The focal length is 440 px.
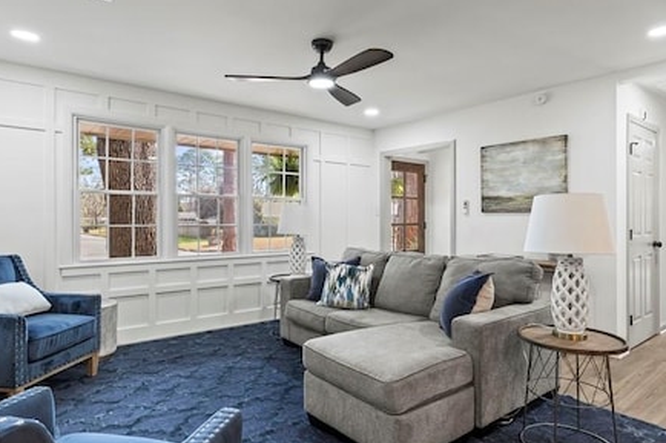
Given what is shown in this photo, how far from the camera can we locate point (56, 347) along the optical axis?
119 inches

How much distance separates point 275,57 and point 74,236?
2.48 m

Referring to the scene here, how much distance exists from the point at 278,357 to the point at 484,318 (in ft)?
6.62

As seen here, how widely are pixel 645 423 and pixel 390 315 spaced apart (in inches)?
67.3

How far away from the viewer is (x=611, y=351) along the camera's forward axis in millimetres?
2066

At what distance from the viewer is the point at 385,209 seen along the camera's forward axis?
638cm

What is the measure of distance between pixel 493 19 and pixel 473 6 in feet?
0.82

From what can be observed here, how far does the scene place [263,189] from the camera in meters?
5.34

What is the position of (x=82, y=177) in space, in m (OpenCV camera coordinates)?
(-2.37, -0.42, 4.18)

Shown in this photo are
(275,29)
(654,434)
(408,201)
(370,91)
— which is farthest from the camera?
(408,201)

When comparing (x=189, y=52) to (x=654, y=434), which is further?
(x=189, y=52)

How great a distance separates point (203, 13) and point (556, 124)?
11.1 ft

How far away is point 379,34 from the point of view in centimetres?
316

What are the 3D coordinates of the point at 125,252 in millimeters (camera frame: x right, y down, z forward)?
(-2092, 315, 4427)

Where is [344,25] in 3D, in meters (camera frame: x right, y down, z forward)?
(0.08, -1.33, 3.01)

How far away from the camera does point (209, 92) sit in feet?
15.1

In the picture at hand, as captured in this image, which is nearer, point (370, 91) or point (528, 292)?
point (528, 292)

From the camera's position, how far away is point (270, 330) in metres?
4.77

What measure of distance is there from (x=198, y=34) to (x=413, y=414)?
2.89 m

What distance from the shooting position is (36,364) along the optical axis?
114 inches

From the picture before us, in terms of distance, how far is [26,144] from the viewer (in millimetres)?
3850

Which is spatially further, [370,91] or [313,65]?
[370,91]

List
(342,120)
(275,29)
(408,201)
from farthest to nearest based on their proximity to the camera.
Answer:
(408,201), (342,120), (275,29)
